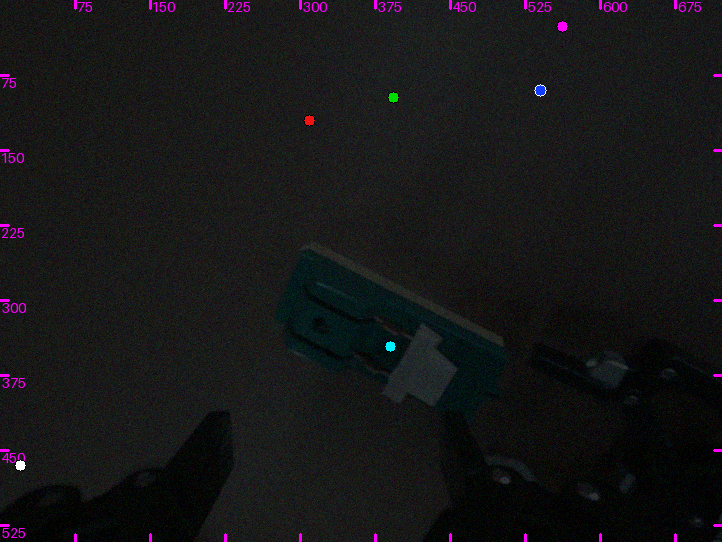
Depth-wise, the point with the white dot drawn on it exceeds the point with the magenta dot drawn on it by 136 millimetres.
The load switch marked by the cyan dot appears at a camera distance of 216 millimetres.
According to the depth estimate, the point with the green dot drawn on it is 218 millimetres from the camera.
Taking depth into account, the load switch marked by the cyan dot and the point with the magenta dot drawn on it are 168 millimetres apart.
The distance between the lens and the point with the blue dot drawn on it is 204 millimetres.
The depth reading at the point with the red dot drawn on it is 229 millimetres.
